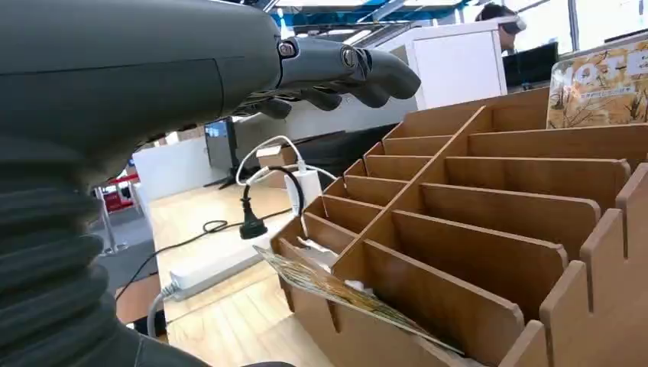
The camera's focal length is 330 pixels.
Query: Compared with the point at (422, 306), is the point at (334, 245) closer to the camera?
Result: no
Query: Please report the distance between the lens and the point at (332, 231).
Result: 22.8 cm
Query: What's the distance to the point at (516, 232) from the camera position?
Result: 15.2 cm
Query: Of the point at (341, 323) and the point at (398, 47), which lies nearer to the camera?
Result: the point at (341, 323)
